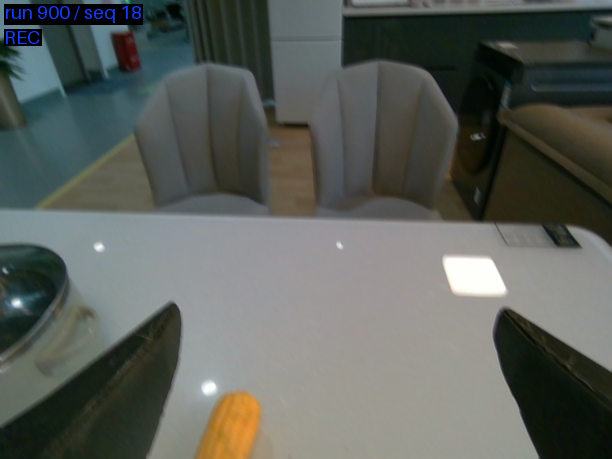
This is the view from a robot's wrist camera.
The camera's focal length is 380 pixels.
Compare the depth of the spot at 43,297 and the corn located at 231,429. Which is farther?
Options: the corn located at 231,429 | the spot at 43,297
the spot at 43,297
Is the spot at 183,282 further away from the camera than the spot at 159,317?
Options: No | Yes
Yes
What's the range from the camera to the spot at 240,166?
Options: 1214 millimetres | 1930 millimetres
1214 millimetres
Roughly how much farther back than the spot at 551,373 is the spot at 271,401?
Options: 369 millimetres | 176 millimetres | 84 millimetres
369 millimetres
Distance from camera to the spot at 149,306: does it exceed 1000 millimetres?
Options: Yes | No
No
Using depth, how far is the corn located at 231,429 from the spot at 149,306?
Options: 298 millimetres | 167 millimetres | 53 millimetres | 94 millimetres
298 millimetres
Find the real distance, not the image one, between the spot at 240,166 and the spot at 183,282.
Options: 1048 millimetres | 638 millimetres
638 millimetres
